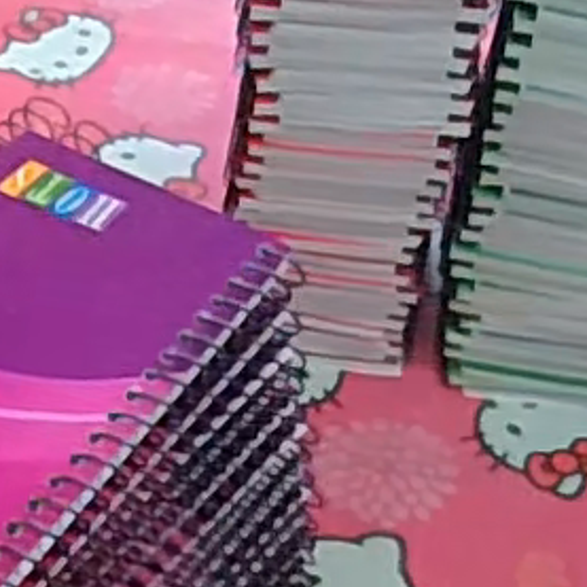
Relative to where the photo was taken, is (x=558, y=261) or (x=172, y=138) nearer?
(x=558, y=261)

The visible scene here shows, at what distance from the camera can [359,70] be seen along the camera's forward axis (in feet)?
1.652

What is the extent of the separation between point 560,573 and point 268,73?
26.1 centimetres

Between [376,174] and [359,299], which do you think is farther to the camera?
[359,299]

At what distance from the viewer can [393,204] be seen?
555mm

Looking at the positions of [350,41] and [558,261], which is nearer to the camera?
[350,41]

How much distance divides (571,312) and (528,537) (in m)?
0.110

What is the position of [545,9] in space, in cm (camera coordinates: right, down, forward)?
(9.9, -11.1, 47.8)

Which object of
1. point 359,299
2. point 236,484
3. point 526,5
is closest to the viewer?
point 236,484

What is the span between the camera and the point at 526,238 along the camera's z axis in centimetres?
56.1

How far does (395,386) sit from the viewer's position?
0.632m

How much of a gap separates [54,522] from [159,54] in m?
0.613

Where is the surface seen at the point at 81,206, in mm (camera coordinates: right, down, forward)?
(-51, -21, 299)

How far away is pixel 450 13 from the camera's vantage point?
0.481 m

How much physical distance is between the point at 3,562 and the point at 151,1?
0.676m

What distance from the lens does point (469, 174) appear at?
54.0 cm

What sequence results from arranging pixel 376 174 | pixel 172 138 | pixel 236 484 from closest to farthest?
pixel 236 484
pixel 376 174
pixel 172 138

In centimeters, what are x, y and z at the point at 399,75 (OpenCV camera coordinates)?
(4.4, -8.9, 50.4)

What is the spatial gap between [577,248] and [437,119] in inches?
3.80

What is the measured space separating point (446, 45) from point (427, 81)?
0.061ft

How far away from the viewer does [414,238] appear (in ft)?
1.869

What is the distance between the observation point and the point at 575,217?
54.7 cm

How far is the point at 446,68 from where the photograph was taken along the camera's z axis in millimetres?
500
